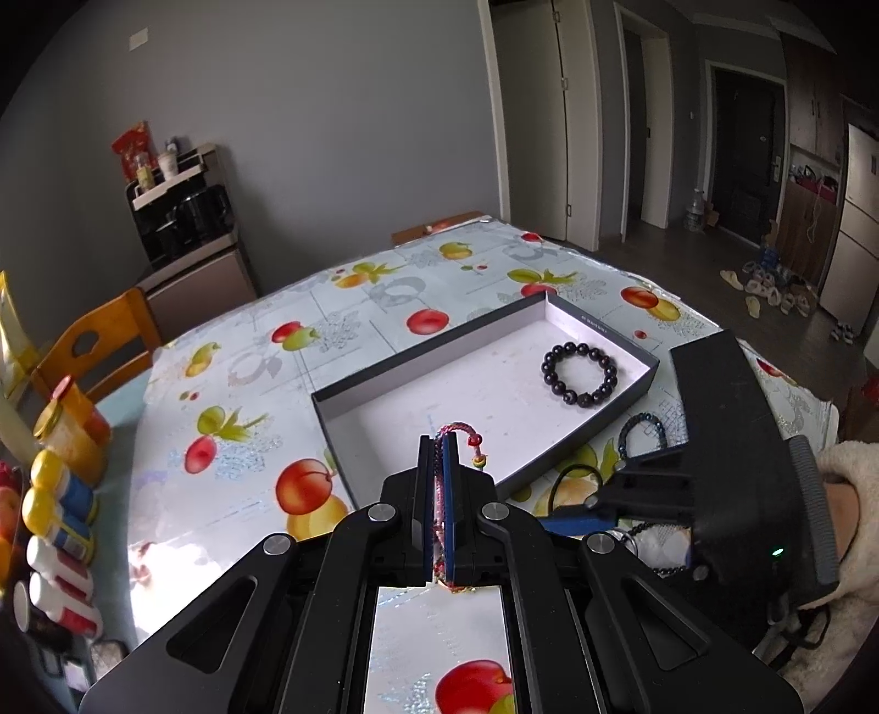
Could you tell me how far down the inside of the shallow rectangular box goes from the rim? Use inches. 1.4
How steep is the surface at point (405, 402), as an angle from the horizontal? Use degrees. 1
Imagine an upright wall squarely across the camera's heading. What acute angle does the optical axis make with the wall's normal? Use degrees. 40
